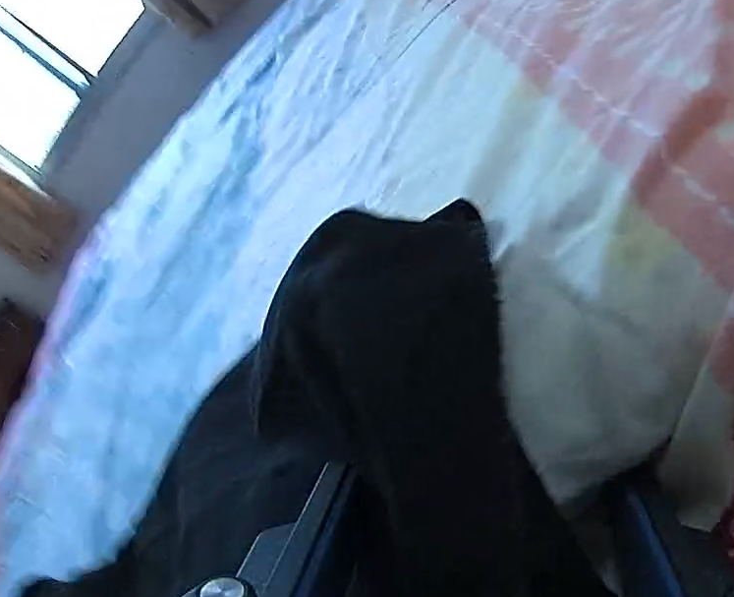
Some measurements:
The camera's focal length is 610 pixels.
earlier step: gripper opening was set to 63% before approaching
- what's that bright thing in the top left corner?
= looks like a window
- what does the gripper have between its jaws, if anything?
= some black fabric
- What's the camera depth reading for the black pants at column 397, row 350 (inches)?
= 4.2
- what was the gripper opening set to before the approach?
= 63%
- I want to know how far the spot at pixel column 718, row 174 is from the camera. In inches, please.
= 3.3
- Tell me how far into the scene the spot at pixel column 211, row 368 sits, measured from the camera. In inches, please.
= 13.0
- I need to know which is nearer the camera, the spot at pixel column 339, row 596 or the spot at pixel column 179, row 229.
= spot at pixel column 339, row 596
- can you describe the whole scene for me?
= a piece of black fabric is bunched up at the gripper, above a wrinkled sheet with blue, cream and salmon-pink areas. the view is tilted, and there's a bright window in the top left with a greyish wall around it.
